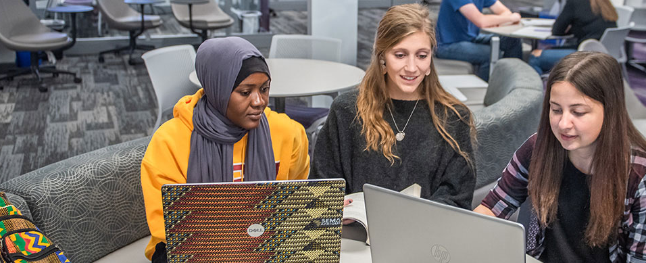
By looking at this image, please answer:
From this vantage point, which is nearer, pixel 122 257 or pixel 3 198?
pixel 3 198

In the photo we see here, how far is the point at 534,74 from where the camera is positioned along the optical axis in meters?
3.84

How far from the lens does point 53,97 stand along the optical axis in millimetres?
6655

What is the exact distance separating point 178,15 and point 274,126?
257 inches

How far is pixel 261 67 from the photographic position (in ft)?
7.11

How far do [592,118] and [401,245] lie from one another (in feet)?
1.91

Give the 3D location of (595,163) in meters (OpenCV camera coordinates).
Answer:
(0.67, 0.08, 1.79)

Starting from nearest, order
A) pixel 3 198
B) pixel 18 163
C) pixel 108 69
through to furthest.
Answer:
pixel 3 198 < pixel 18 163 < pixel 108 69

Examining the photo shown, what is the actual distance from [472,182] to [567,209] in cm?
57

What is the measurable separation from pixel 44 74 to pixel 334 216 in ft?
21.1

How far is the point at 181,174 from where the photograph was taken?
7.16 ft

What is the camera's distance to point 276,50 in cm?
494

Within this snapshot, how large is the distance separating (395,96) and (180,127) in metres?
0.70

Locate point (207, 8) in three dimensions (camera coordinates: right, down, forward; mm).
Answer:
(-1315, -1409, 8760)

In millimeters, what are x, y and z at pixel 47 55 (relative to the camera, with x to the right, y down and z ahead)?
(-2896, -806, 8252)

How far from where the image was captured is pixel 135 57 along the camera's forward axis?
825cm

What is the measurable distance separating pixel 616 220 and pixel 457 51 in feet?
13.0

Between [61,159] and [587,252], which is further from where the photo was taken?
[61,159]

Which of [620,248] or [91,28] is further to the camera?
[91,28]

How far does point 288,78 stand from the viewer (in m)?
4.23

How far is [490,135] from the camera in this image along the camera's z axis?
3.16 meters

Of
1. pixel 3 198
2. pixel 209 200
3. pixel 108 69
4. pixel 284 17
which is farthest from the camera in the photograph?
pixel 284 17

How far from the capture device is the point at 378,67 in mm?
2418
